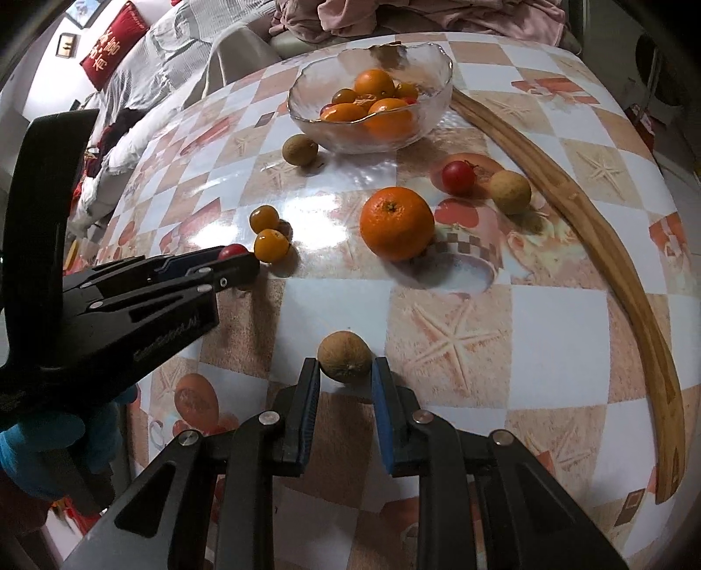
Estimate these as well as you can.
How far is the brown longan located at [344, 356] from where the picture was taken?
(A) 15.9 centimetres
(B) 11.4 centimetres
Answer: (B) 11.4 centimetres
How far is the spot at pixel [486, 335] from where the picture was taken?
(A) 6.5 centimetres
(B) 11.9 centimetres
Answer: (B) 11.9 centimetres
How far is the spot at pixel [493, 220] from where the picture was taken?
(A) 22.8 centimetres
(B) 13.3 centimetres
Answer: (B) 13.3 centimetres
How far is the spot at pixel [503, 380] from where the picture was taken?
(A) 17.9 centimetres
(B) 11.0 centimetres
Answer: (B) 11.0 centimetres
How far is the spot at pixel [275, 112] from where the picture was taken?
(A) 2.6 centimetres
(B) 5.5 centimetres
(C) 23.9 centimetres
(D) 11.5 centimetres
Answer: (C) 23.9 centimetres
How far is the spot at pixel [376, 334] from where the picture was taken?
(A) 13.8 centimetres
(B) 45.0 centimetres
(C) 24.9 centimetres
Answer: (A) 13.8 centimetres
